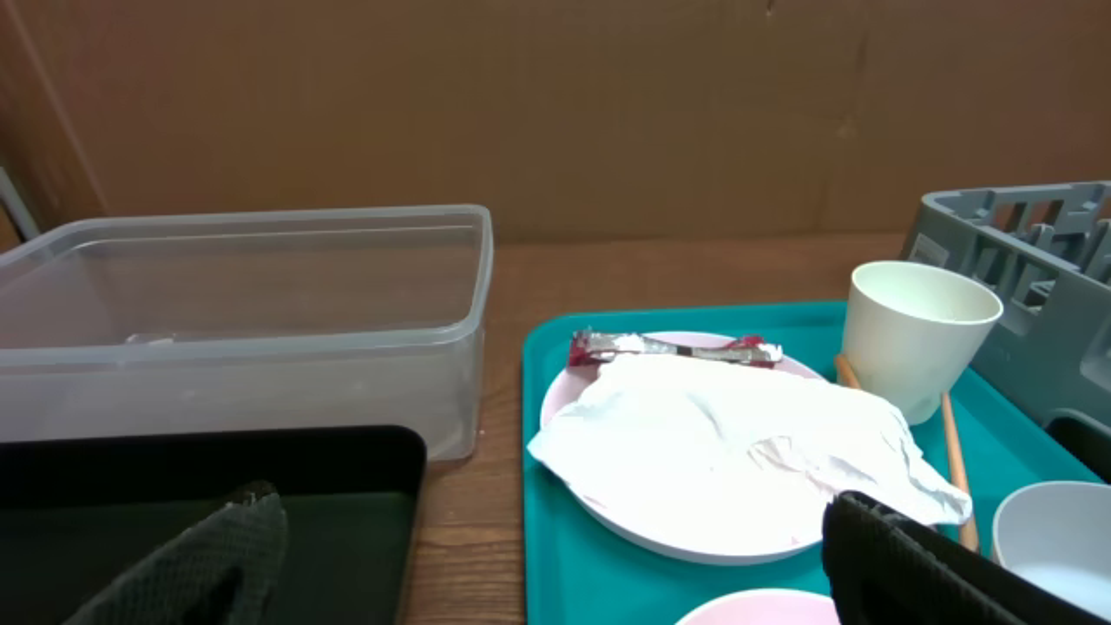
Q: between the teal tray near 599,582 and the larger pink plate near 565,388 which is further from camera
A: larger pink plate
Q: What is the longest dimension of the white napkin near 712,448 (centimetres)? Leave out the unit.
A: 20.2
